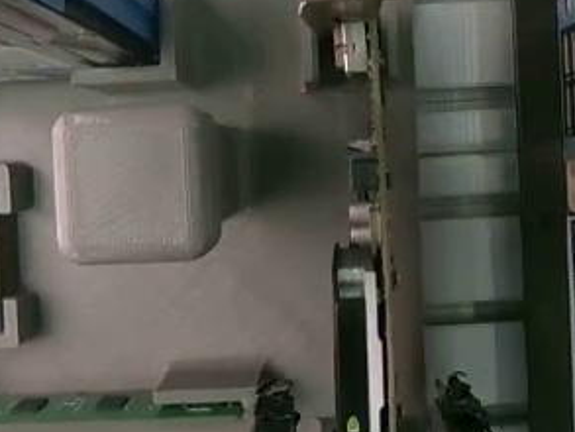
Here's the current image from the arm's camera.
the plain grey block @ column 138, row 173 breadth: 3.1 centimeters
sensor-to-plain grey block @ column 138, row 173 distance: 14.1 centimeters
